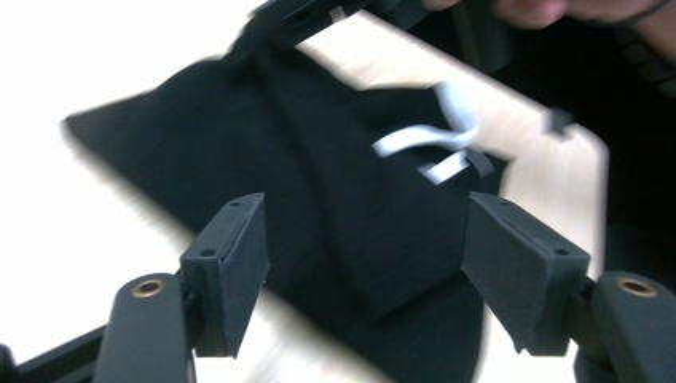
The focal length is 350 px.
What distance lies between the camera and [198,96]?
227 mm

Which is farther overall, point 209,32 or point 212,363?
point 209,32

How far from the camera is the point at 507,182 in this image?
0.26m

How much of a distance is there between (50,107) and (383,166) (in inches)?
7.94

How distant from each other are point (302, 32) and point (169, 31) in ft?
0.54

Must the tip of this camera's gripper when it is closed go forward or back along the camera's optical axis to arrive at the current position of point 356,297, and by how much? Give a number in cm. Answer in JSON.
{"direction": "forward", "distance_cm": 5.6}

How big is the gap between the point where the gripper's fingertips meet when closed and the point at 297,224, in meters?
0.09

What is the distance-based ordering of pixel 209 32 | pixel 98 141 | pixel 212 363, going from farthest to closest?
pixel 209 32, pixel 98 141, pixel 212 363

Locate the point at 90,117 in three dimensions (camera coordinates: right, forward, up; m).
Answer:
(-0.144, 0.200, 0.043)

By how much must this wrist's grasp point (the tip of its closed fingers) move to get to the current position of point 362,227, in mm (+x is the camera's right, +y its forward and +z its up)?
(4, 85, -14)

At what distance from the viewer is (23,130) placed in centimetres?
18.3

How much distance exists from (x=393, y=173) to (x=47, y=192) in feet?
0.62

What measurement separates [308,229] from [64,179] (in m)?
0.12

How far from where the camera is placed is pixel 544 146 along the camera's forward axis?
316 millimetres

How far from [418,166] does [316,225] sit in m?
0.09

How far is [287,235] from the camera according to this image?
18.6 cm

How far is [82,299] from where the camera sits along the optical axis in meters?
0.14

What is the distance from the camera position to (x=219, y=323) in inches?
2.71

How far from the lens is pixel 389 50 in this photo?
36.4cm

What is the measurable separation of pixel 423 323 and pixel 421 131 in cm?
15.1

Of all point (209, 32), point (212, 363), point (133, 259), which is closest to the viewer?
point (212, 363)

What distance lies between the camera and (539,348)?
0.07 m

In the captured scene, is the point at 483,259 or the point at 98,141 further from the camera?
the point at 98,141

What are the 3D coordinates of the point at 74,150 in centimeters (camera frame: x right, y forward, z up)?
(-14.0, 18.2, 2.1)

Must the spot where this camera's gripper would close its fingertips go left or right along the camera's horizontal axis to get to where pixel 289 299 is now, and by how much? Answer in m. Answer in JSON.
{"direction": "left", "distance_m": 0.033}

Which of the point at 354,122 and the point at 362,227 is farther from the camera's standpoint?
the point at 354,122

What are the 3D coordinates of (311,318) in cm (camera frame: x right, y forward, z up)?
(-1.1, 15.8, -5.8)
